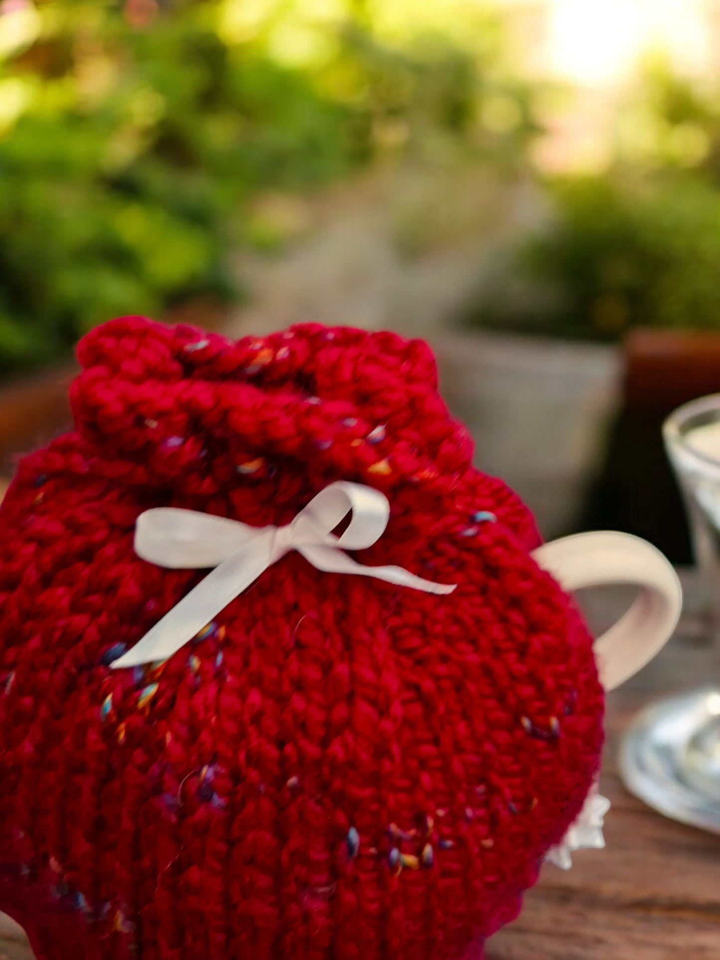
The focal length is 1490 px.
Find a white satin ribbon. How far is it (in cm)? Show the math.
Position in the image: (254, 556)
Edges: (110, 665), (387, 518)
Span in the image = √((387 - 110)² + (665 - 518)²) = 314 px
Real span ≈ 8.3 cm
Depth = focal length × real span / span in the image = 1490 × 8.3 / 314 = 39.4 cm
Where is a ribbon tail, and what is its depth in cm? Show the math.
Position in the image: (201, 604)
Edges: (114, 669), (272, 542)
Span in the image = √((272 - 114)² + (669 - 542)²) = 203 px
Real span ≈ 5.3 cm
Depth = focal length × real span / span in the image = 1490 × 5.3 / 203 = 38.9 cm
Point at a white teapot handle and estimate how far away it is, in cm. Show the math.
Position in the image: (619, 568)
Edges: (583, 534), (654, 655)
Span in the image = √((654 - 583)² + (655 - 534)²) = 140 px
Real span ≈ 4.3 cm
Depth = focal length × real span / span in the image = 1490 × 4.3 / 140 = 45.8 cm
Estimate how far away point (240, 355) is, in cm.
41.1
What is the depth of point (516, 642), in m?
0.42
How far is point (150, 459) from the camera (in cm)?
39.9
